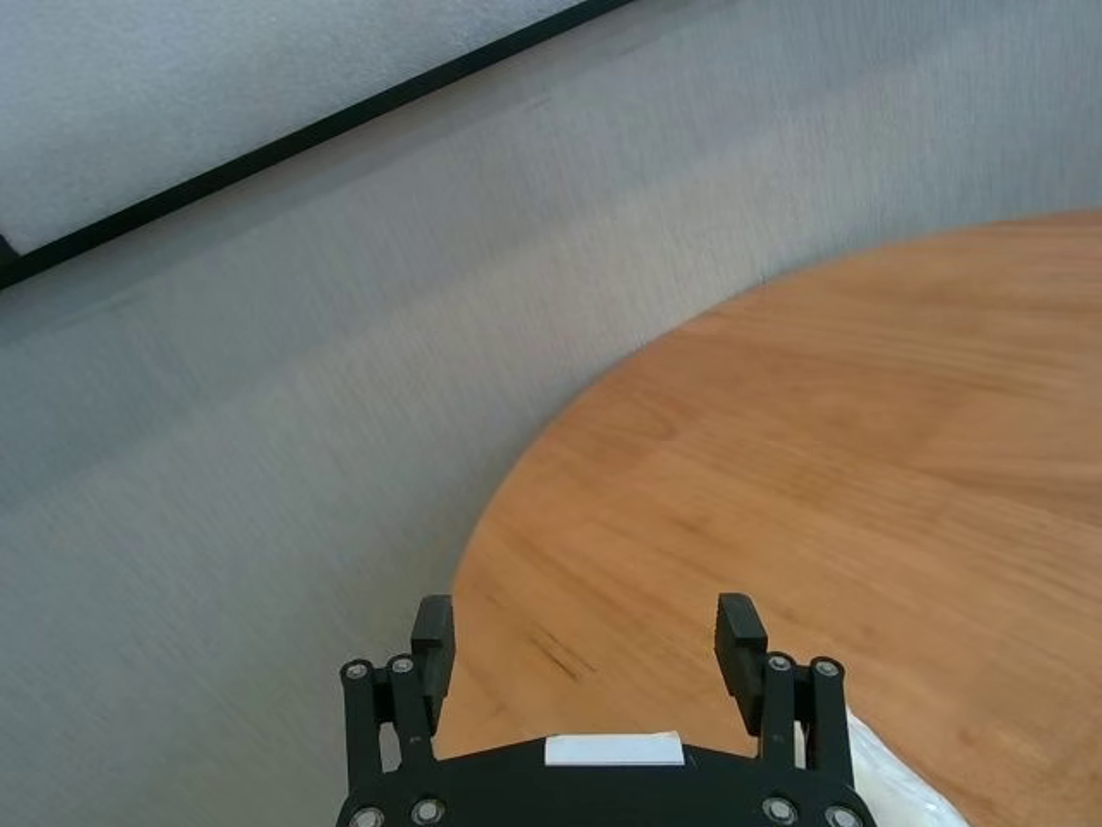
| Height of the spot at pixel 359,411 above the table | 7 cm. |
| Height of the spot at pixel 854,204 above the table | 2 cm. |
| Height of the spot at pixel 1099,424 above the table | 0 cm. |
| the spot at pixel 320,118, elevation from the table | 25 cm. |
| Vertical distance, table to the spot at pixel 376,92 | 25 cm. |
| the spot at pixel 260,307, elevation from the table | 17 cm. |
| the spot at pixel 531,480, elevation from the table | 0 cm. |
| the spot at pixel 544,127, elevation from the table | 19 cm. |
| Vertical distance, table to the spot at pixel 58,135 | 30 cm. |
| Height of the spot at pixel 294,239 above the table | 20 cm. |
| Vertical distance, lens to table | 26 cm. |
